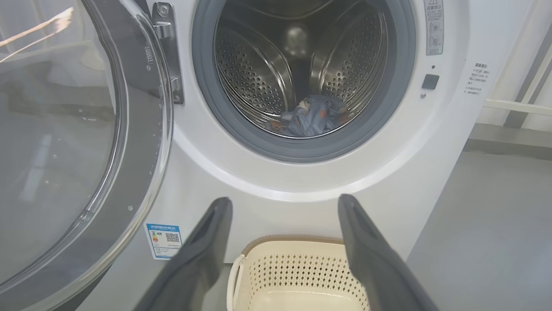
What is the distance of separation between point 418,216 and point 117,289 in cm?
63.1

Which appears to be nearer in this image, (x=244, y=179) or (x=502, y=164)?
(x=244, y=179)

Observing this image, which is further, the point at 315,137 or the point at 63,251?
the point at 315,137

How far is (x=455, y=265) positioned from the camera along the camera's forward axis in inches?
25.16

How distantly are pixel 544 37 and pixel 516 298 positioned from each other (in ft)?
3.738

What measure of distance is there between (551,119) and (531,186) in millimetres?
560

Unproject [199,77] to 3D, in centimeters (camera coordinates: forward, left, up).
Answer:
(42.2, 11.7, 11.9)

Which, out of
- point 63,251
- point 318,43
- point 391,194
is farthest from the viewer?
point 318,43

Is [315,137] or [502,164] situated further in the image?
[502,164]

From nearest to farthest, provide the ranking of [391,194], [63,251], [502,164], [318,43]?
[63,251], [391,194], [318,43], [502,164]

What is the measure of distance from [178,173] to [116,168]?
194mm

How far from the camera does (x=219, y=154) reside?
501 mm

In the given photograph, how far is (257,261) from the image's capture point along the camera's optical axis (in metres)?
0.531

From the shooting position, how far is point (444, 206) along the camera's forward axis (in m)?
0.842

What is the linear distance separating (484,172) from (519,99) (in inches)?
18.48

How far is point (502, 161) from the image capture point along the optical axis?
1.152m

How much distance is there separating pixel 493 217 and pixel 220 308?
0.865 metres

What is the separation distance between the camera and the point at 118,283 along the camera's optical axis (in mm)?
572

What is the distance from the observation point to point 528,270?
0.629 meters

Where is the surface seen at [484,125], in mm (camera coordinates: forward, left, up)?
(1274, -1056, 149)

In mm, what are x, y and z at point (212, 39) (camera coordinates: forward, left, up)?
(392, 91, 167)

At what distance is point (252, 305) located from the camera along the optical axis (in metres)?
0.526

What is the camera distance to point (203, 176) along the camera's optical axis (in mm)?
504
